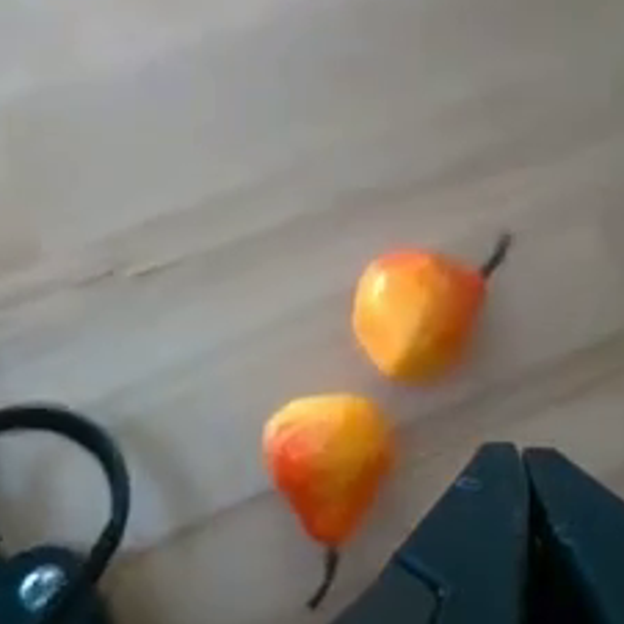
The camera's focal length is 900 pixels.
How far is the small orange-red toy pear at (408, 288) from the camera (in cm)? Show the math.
True span ≈ 2.9 cm
Edge pixels: (366, 271), (475, 317)
Span in the image = √((475 - 366)² + (317 - 271)²) = 118 px
Distance from the camera = focal length · true span / span in the image = 900 · 2.9 / 118 = 22.1 cm
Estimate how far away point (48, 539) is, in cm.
22.3
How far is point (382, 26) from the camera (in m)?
0.251
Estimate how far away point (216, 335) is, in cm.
23.3
